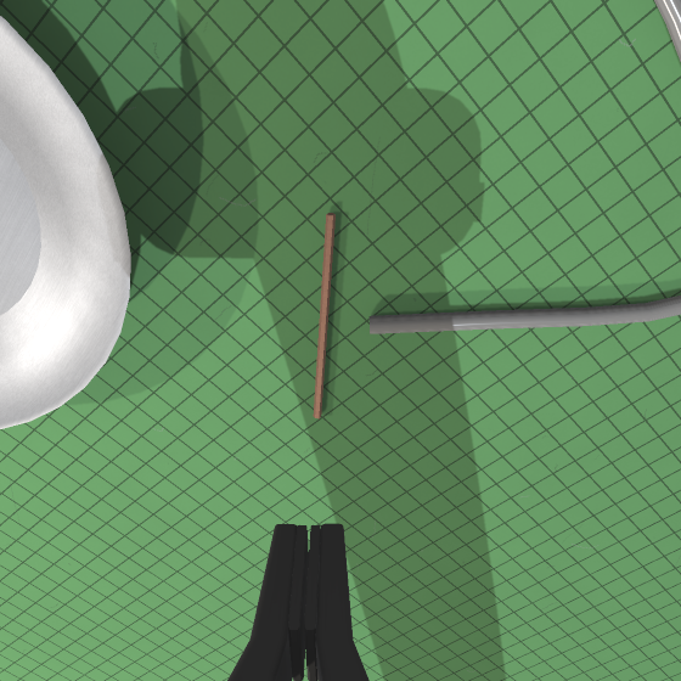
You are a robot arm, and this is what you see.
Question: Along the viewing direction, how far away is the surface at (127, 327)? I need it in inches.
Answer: 9.0 inches

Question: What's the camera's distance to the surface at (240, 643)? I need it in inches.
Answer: 12.6 inches

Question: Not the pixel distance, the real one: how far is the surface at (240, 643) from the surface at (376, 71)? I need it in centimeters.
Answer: 28.0 centimeters

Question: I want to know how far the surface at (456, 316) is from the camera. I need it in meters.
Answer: 0.215 meters

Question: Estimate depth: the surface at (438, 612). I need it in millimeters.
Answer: 301 millimeters

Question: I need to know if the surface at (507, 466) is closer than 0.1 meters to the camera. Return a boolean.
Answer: False

